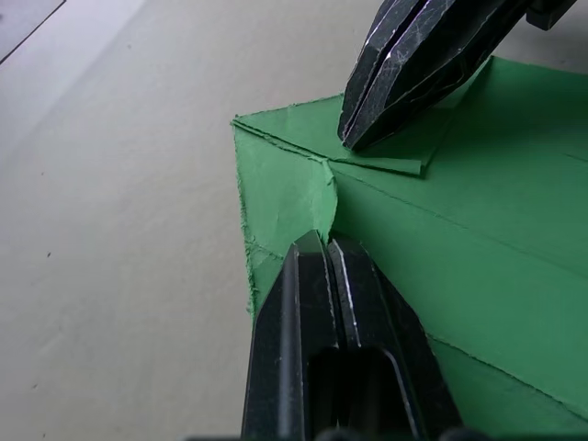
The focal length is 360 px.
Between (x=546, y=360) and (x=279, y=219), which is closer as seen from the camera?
(x=546, y=360)

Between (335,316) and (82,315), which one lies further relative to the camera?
(82,315)

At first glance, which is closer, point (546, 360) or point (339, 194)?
point (546, 360)

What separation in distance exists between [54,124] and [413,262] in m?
0.155

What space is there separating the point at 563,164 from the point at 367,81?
6.3 centimetres

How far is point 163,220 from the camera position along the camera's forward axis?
11.7 cm

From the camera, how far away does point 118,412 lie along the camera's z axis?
0.295 ft

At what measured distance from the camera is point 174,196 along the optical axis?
0.397 feet

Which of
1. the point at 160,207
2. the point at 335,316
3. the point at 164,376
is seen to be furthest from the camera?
the point at 160,207

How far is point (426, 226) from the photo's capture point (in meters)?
0.104

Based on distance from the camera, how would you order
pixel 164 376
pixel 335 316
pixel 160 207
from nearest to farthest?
pixel 335 316
pixel 164 376
pixel 160 207

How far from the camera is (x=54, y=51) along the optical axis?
0.599ft

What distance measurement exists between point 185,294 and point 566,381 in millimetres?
95

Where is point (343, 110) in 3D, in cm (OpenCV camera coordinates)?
(1.6, -3.6, 12.0)

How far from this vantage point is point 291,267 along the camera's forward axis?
0.073 m

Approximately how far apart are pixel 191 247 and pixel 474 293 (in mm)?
80

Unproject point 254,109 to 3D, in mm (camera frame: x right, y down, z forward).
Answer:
(-15, -41, 136)

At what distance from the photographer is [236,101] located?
0.140 meters

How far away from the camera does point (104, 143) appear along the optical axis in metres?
0.143

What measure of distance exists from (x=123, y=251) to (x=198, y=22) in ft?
0.399

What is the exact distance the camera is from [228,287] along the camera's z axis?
0.102 m

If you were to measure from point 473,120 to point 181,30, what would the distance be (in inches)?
5.48

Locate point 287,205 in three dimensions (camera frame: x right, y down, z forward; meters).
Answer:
(-0.002, -0.004, 0.113)
